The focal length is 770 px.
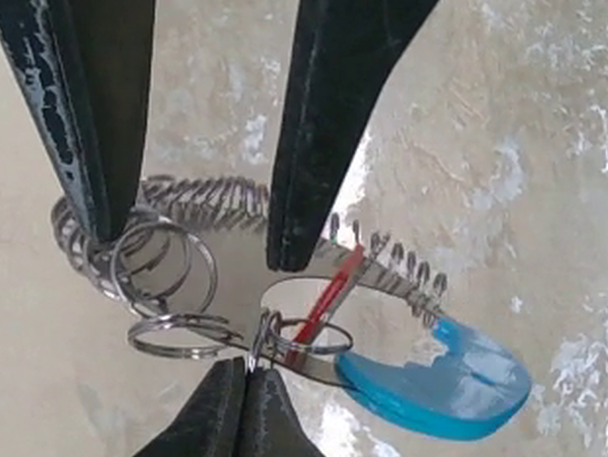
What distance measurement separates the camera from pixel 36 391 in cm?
49.1

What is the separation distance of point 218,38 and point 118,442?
259 millimetres

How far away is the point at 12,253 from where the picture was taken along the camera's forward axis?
49.3 cm

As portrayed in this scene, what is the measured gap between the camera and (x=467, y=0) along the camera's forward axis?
1.423 ft

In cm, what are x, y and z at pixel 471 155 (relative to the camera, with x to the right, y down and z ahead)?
(9.4, -4.1, 43.4)

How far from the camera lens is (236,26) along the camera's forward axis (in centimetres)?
46.1

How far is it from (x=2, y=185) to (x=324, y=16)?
0.47 m

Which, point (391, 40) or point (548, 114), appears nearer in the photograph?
point (391, 40)

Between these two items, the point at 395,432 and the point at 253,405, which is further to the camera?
the point at 395,432

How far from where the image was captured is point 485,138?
0.43 metres

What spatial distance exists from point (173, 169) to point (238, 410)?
0.37m

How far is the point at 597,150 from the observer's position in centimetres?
42.1

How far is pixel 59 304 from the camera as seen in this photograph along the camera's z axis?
1.598 feet

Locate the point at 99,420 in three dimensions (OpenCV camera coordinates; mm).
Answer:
(-131, 123, 482)

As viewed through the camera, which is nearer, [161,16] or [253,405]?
[253,405]

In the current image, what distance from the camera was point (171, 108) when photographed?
470mm

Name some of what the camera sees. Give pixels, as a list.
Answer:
- silvery keys [163, 263]

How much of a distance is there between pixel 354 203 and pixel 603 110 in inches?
5.72
